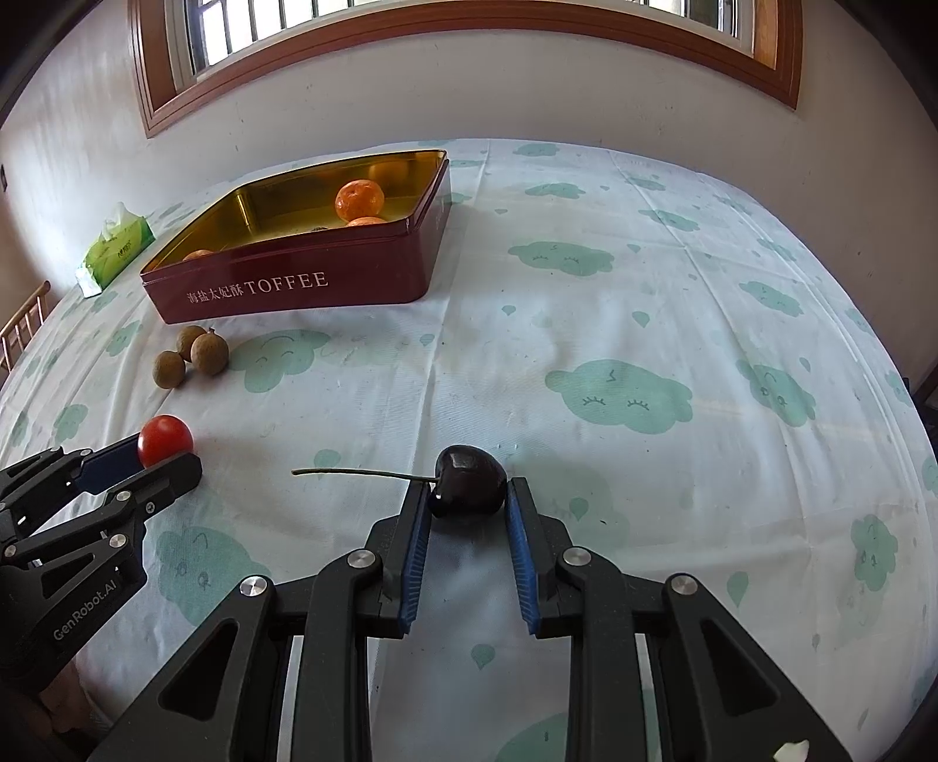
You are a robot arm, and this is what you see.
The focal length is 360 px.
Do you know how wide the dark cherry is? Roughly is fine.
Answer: Close to 2 cm.
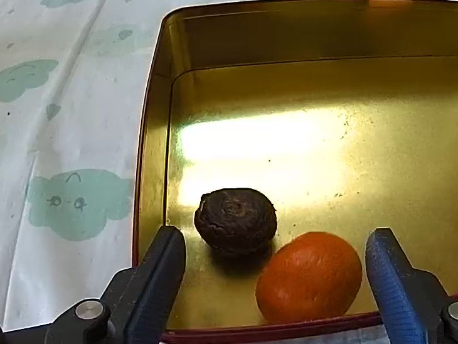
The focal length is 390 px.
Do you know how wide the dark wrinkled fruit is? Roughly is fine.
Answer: Close to 3 cm.
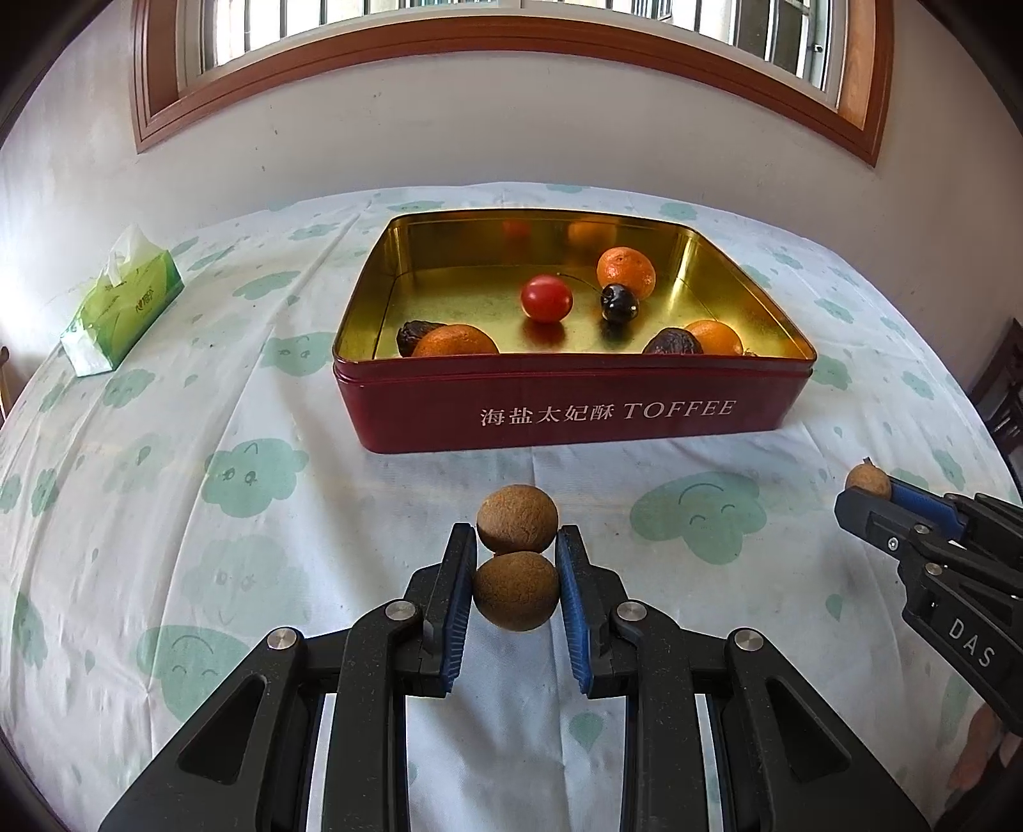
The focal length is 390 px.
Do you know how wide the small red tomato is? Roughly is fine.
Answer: Close to 3 cm.
